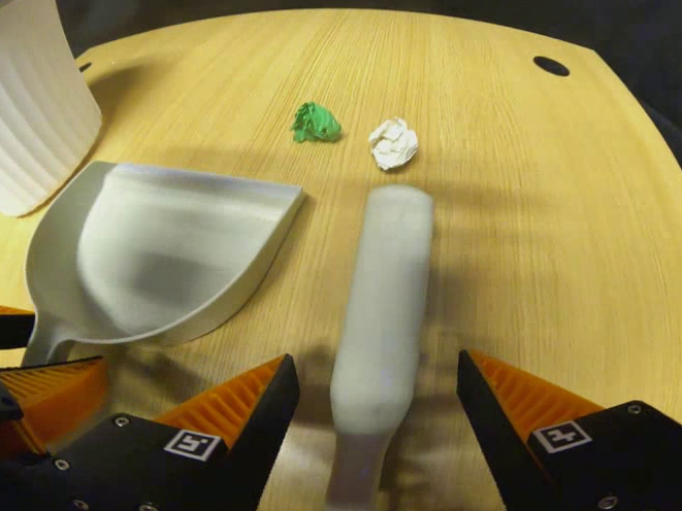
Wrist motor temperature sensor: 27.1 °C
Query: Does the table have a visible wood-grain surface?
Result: Yes, the table surface shows a light wood grain.
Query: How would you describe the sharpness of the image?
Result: The image is somewhat soft, with little fine detail.
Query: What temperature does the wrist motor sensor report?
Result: 27.1 °C
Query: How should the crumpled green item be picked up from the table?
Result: Gently, with a light pinch.
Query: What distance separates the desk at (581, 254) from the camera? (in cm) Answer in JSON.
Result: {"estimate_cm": 21.3}
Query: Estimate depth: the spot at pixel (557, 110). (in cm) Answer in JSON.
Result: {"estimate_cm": 29.2}
